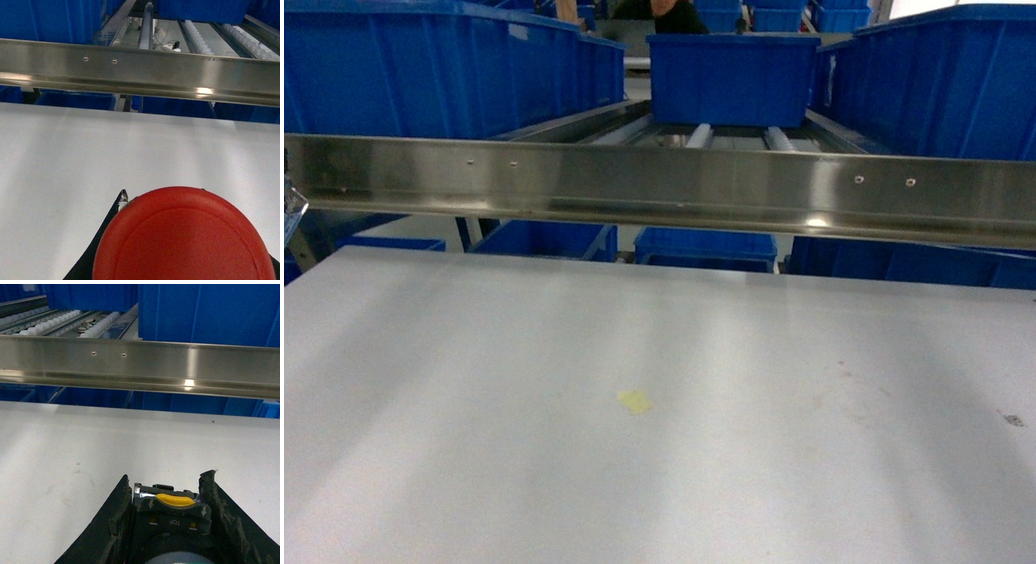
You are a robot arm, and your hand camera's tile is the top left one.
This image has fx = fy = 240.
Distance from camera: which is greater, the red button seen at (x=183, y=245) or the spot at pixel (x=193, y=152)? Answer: The spot at pixel (x=193, y=152).
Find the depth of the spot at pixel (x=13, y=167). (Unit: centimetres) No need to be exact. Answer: 46 centimetres.
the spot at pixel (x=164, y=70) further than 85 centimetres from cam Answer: No.
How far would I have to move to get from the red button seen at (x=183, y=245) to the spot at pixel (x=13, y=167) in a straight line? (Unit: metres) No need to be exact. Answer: 0.47 metres.
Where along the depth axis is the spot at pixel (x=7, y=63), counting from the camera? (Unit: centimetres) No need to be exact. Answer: 48 centimetres.
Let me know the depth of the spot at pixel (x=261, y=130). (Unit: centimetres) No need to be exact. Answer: 58 centimetres.
